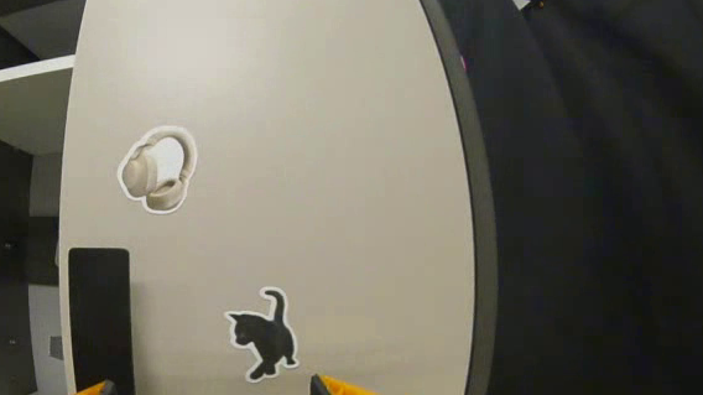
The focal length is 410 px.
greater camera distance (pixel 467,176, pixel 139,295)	pixel 467,176
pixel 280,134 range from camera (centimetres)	22.4
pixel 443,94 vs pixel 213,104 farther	pixel 443,94
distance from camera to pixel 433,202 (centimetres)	23.8
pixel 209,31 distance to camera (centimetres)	23.2
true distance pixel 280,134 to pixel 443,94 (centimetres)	11.8
